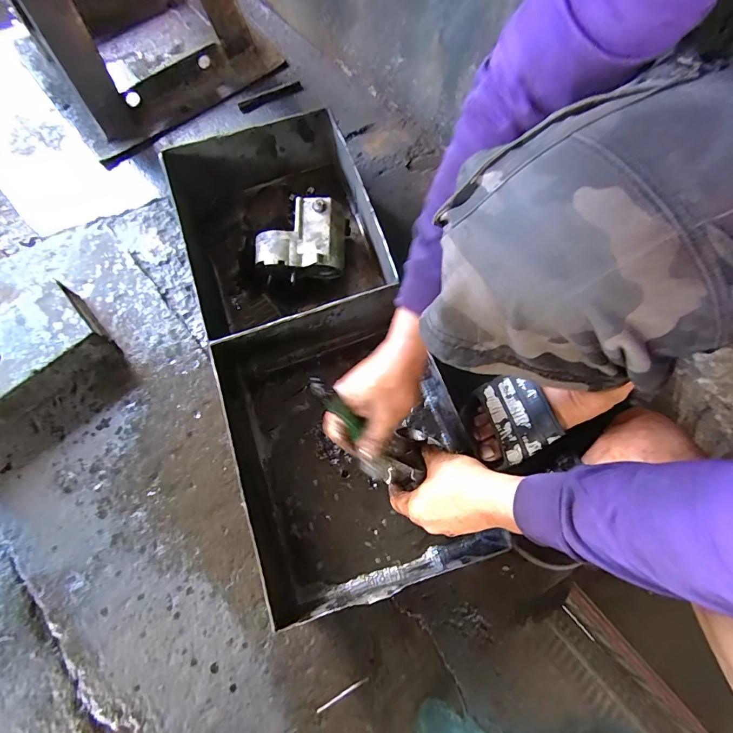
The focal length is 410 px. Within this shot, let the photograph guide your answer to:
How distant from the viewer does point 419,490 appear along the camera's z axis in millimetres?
439

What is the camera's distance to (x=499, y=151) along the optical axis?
233 millimetres

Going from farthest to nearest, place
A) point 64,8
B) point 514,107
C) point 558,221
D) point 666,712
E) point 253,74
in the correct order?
point 253,74, point 64,8, point 666,712, point 514,107, point 558,221

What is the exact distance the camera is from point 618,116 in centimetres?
21.0

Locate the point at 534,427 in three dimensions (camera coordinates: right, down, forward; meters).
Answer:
(0.227, 0.083, 0.552)

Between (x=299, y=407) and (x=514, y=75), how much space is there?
46.6cm

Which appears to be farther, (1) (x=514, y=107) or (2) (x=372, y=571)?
(2) (x=372, y=571)

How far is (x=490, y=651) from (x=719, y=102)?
1.944 feet

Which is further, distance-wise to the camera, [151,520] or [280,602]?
[151,520]

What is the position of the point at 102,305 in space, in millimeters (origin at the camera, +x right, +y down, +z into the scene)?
(-440, -102, 681)

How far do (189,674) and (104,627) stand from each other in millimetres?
131

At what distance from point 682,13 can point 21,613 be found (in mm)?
879

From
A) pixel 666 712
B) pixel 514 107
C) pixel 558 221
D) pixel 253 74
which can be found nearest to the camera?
pixel 558 221

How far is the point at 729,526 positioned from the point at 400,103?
0.801 m

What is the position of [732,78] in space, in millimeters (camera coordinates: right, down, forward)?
(200, -157, 223)

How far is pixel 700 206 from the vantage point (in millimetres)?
190

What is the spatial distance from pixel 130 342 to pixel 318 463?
370 mm

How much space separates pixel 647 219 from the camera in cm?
18.7

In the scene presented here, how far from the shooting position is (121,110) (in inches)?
30.11

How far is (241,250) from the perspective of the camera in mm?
692

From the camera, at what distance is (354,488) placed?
57.5cm

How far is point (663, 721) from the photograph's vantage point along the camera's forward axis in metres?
0.494

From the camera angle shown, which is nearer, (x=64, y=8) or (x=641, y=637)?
(x=641, y=637)
